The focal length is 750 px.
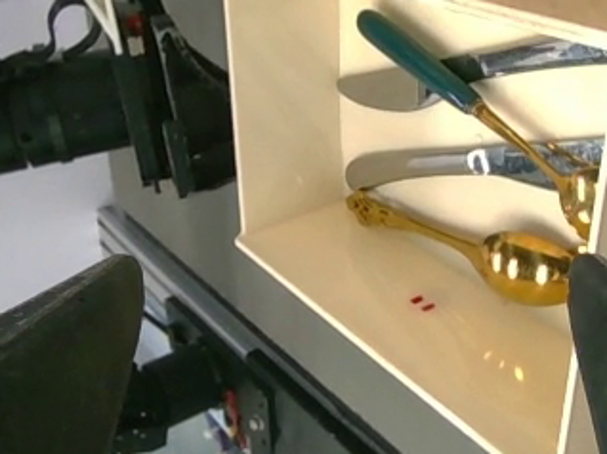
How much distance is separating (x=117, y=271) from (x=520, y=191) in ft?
0.768

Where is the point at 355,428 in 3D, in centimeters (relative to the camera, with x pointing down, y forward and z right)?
(14.5, 55.4, 3.9)

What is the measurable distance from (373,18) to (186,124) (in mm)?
120

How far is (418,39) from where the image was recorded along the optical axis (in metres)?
0.352

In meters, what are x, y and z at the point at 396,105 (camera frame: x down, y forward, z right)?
(-0.062, 0.378, 0.048)

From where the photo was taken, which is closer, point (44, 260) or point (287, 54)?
point (287, 54)

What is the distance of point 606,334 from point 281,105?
299mm

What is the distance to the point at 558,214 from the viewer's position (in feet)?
1.035

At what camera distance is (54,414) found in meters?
0.112

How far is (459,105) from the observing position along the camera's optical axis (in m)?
0.325

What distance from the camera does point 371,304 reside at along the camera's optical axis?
365mm

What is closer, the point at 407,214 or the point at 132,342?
the point at 132,342

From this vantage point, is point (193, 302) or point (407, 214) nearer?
point (407, 214)

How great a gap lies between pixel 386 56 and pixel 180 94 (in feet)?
0.369

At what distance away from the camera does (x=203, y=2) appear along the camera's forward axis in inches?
21.17

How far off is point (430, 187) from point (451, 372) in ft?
0.340

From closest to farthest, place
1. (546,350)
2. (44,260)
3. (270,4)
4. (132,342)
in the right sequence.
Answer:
1. (132,342)
2. (546,350)
3. (270,4)
4. (44,260)

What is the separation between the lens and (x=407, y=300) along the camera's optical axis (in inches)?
14.40

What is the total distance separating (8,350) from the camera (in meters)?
0.100

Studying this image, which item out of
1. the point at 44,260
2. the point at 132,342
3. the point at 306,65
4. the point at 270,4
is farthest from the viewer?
the point at 44,260

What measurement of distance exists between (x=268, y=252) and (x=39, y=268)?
61.7 cm

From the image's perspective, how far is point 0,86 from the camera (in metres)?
0.390

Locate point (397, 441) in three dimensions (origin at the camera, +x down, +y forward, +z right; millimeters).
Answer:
(139, 496, 62)
